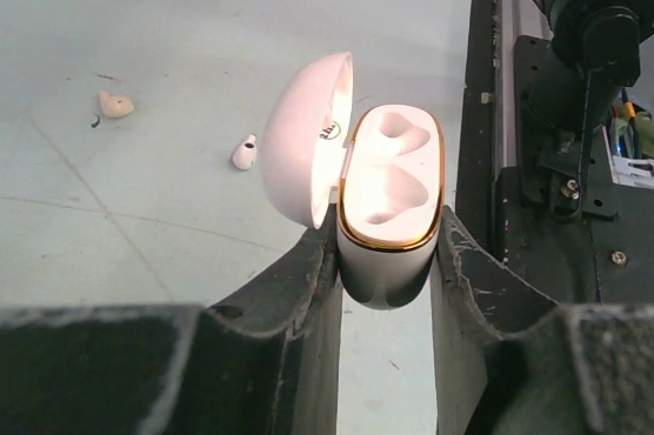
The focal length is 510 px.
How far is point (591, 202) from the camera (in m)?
0.35
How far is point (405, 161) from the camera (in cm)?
11.5
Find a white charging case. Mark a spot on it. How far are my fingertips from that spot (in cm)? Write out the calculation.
Where the fingertips would meet: pixel (392, 214), depth ≈ 14.9 cm
White charging case: pixel (385, 171), depth ≈ 11.3 cm
Forward = object depth − fingertip depth = 11.3 − 14.9 = -3.6 cm
Right of the fingertips ≈ -0.1 cm
Down from the fingertips ≈ -1.4 cm
Straight-line distance = √(forward² + right² + down²) = √((-3.6)² + (-0.1)² + (-1.4)²) = 3.9 cm
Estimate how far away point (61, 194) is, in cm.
30.1
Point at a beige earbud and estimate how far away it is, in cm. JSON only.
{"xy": [115, 105], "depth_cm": 34.0}
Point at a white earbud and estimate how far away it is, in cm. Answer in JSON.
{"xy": [242, 158], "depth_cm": 33.4}
